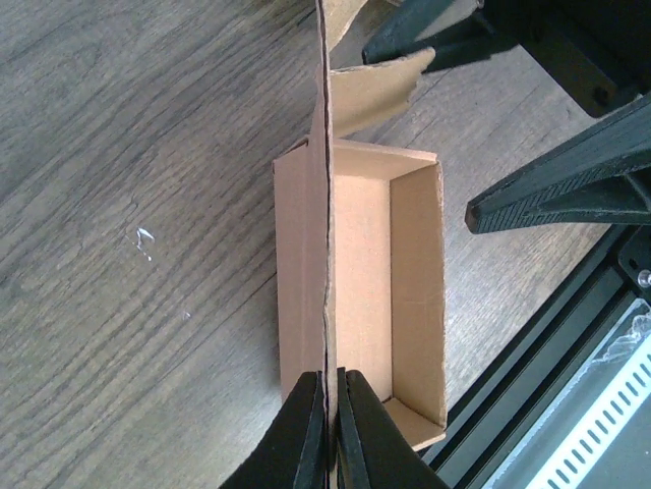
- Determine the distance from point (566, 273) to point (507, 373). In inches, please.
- roughly 3.9 inches
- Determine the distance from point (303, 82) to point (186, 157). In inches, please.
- roughly 4.1 inches
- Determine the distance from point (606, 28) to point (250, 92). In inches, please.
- roughly 8.7 inches
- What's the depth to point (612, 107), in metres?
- 0.149 metres, roughly.
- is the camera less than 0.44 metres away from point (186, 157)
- Yes.
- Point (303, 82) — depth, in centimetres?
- That's 29.8 centimetres.
